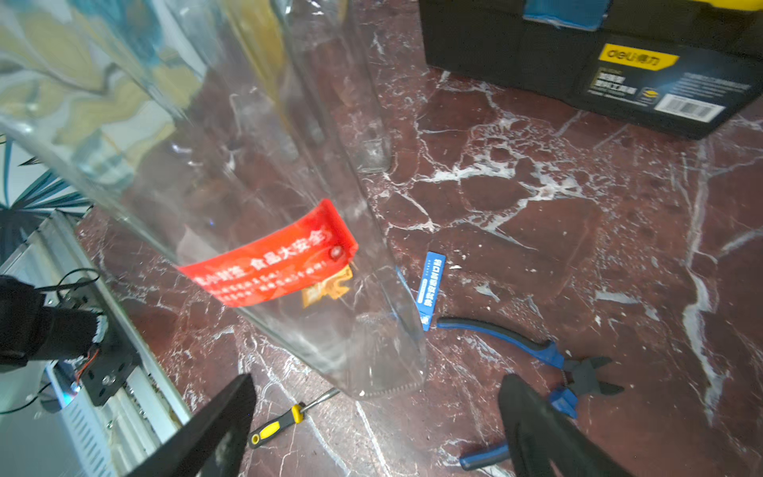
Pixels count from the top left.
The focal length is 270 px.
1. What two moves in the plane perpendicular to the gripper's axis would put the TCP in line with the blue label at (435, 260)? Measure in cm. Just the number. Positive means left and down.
[-6.8, 7.4]
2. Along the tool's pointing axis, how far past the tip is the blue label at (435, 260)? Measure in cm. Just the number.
20.0
